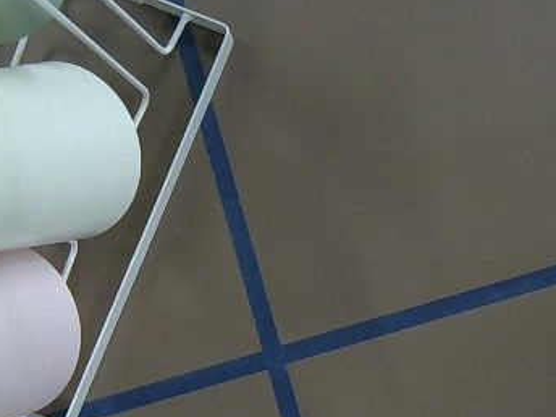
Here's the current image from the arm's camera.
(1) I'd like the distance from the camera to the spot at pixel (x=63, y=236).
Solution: I'd estimate 30.6 cm.
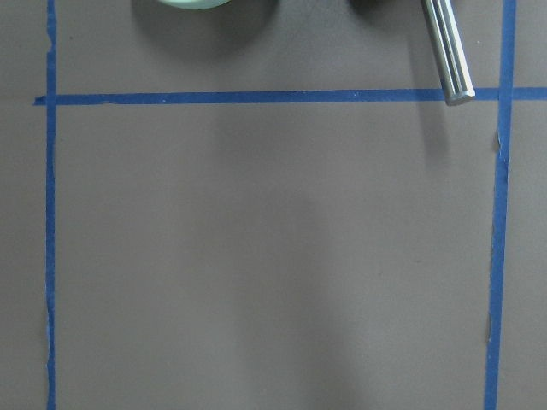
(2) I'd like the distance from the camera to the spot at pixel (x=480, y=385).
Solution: I'd estimate 32.8 cm.
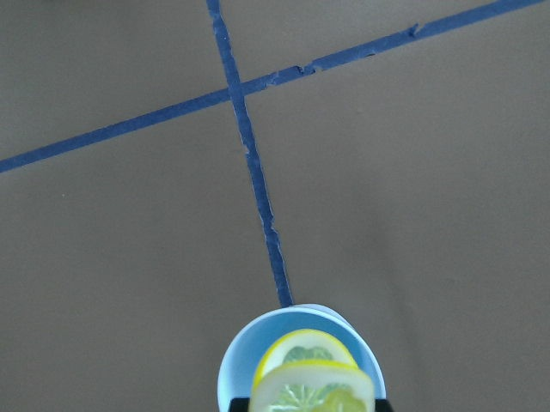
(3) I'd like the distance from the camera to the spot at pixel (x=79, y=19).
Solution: I'd estimate 31.9 cm.
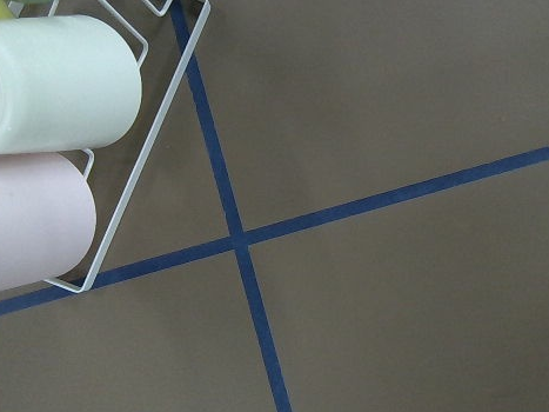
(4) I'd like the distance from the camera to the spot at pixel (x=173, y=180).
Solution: I'd estimate 39.7 cm.
